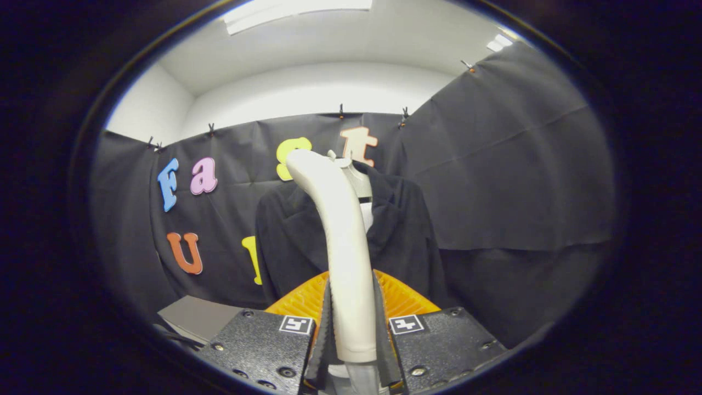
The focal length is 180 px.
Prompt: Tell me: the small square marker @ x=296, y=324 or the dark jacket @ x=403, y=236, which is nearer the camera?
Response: The small square marker

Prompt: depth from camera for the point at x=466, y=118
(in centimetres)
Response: 48.2 cm

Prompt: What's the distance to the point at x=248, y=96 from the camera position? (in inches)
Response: 31.5 in

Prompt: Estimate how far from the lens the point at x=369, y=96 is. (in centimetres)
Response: 94.0 cm

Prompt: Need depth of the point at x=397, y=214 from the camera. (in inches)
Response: 14.9 in

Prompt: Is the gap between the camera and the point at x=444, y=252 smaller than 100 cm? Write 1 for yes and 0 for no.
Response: 1

